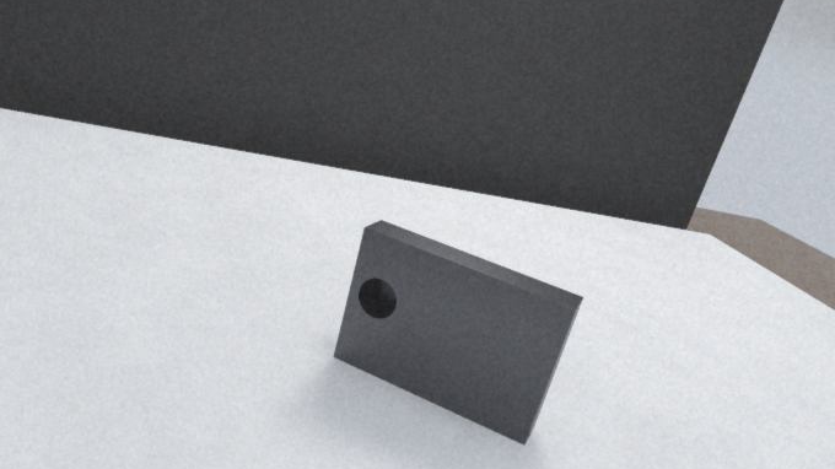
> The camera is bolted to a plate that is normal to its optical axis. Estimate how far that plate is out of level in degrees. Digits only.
72
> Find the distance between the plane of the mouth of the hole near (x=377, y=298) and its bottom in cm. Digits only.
1.9
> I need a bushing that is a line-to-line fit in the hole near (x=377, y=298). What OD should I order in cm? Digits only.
2.3
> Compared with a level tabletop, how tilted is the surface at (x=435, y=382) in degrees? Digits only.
90
